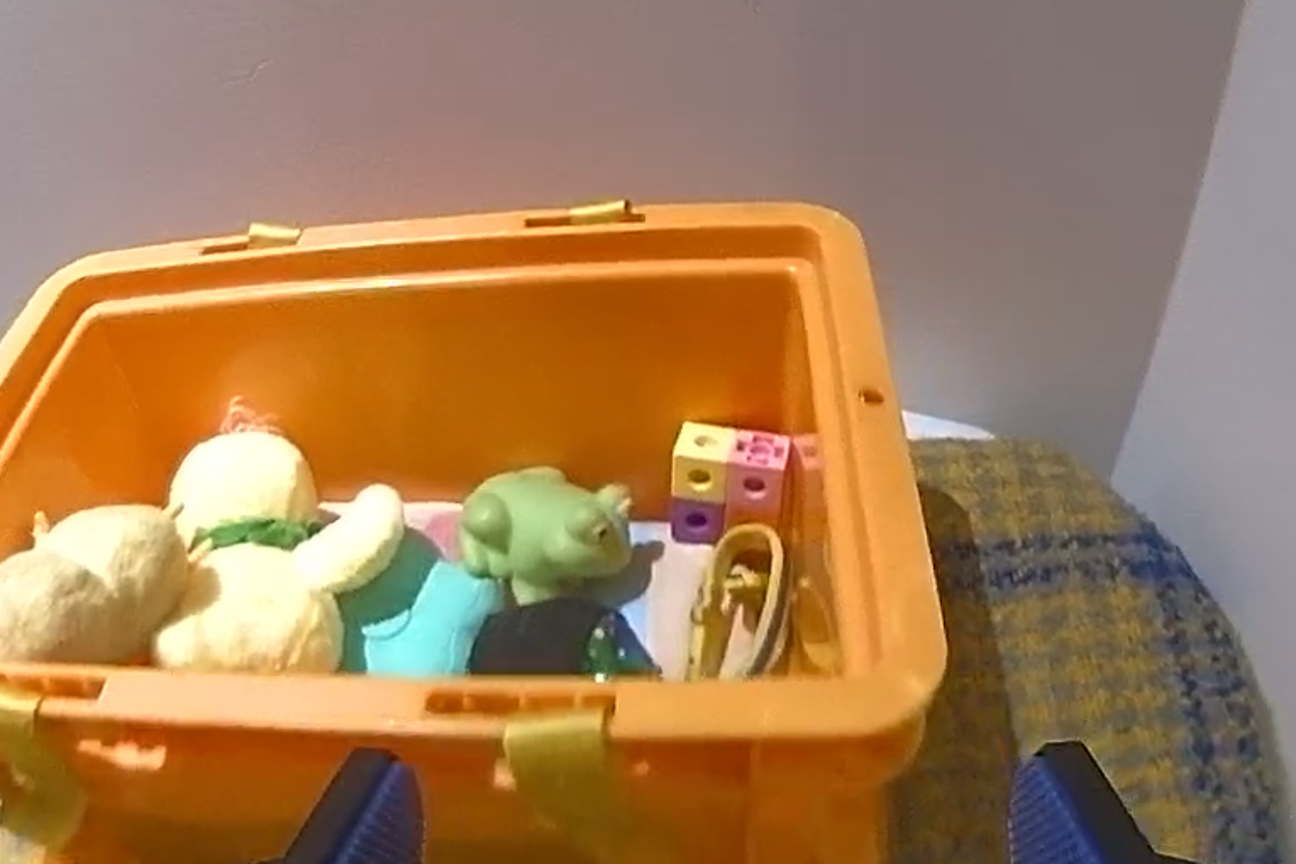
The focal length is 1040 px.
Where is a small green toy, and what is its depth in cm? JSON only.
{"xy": [534, 531], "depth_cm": 34.5}
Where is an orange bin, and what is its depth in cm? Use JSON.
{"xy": [422, 356], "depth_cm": 34.2}
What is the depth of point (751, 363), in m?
0.349
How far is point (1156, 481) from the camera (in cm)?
47.1
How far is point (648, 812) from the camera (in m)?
0.219
